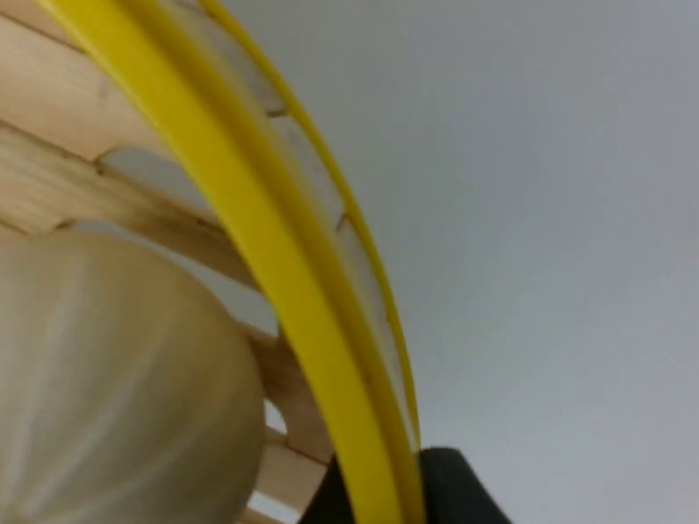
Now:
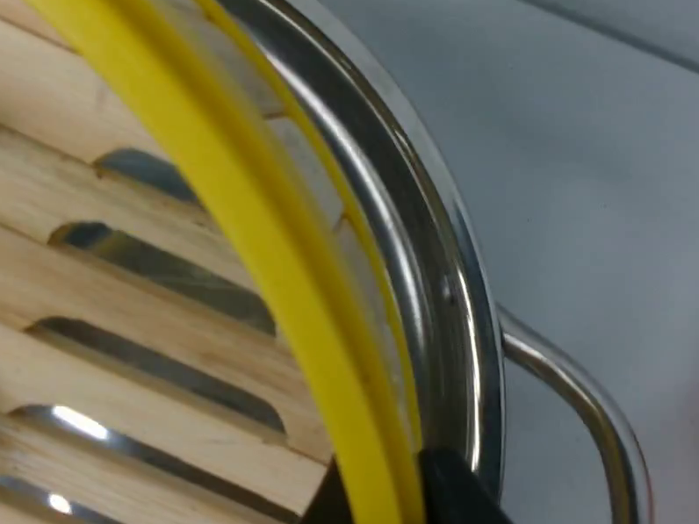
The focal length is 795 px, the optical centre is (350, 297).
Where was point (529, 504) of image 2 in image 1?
out of view
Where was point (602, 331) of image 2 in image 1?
out of view
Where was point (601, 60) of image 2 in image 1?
out of view
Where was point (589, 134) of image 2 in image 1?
out of view
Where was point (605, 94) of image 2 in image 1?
out of view
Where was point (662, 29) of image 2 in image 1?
out of view
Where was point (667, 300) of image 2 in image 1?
out of view
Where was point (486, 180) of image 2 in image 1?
out of view
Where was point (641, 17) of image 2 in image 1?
out of view
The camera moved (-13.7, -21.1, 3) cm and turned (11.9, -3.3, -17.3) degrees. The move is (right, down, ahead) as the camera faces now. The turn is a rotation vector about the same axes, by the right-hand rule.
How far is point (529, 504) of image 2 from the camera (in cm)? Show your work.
Same point in image 1: out of view, so can't triangulate
Estimated depth ≈ 26.5 cm
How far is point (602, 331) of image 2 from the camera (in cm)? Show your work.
Same point in image 1: out of view, so can't triangulate
Estimated depth ≈ 27.2 cm
